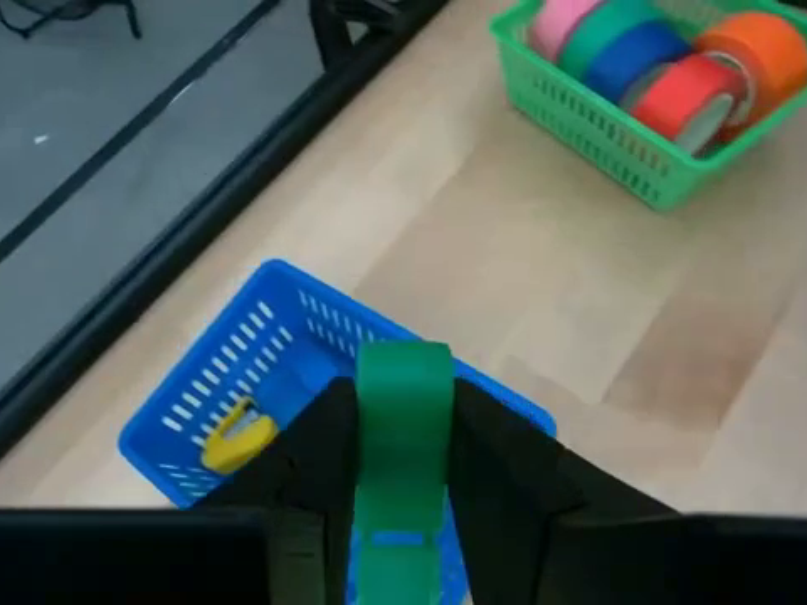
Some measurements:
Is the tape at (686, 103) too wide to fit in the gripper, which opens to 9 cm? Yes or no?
No.
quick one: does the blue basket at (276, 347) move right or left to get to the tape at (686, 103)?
Right.
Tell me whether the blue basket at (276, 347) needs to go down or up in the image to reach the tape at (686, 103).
Up.
